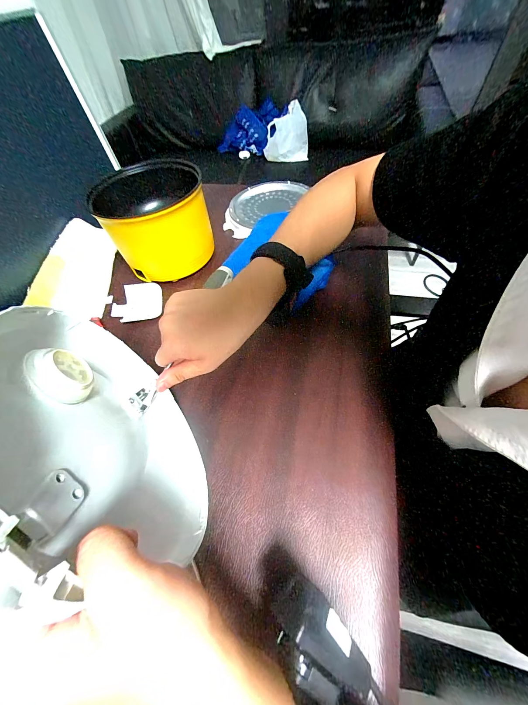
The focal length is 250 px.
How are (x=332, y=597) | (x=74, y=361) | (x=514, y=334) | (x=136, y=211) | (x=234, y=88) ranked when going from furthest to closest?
(x=234, y=88) > (x=136, y=211) > (x=332, y=597) > (x=74, y=361) > (x=514, y=334)

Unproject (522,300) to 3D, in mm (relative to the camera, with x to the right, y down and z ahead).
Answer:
(148, -29, 145)

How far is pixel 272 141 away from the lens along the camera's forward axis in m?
1.40

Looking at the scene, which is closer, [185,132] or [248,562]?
[248,562]

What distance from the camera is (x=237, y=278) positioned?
27.4cm

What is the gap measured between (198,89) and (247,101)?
0.28 meters

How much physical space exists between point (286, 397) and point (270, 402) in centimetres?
2.1

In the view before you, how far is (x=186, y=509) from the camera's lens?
0.22 m

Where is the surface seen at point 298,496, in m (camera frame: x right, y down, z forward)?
(0.035, 0.143, 0.254)

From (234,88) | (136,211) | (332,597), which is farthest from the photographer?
(234,88)

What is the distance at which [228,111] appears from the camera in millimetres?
1559

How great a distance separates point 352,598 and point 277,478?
0.11 meters

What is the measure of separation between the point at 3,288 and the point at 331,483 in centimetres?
64.6

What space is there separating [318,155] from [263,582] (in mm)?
1933

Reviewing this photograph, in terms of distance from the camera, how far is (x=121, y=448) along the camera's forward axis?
231mm

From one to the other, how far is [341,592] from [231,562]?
0.10 metres

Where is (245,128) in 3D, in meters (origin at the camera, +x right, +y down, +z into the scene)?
(-0.112, -1.355, 1.543)

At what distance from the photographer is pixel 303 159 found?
150.0 centimetres

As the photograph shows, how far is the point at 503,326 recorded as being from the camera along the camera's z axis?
0.495ft

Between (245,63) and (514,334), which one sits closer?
(514,334)

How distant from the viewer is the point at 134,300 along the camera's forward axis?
1.379 ft

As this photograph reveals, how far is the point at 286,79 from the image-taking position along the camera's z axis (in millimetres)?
1324

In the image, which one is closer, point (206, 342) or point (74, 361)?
point (74, 361)
